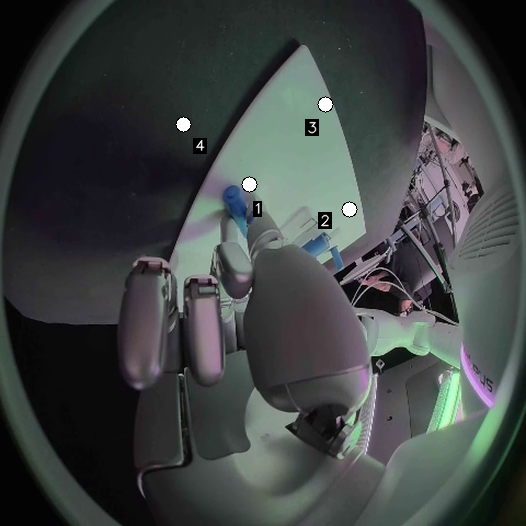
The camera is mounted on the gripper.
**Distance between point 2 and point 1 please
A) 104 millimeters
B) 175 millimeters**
B) 175 millimeters

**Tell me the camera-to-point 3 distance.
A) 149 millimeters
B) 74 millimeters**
B) 74 millimeters

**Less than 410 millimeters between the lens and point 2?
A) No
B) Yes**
B) Yes

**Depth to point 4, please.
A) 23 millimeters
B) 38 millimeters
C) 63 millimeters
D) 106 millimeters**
C) 63 millimeters

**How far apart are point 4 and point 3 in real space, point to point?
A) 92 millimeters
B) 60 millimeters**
A) 92 millimeters

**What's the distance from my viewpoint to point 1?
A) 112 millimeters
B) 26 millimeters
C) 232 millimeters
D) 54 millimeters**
A) 112 millimeters

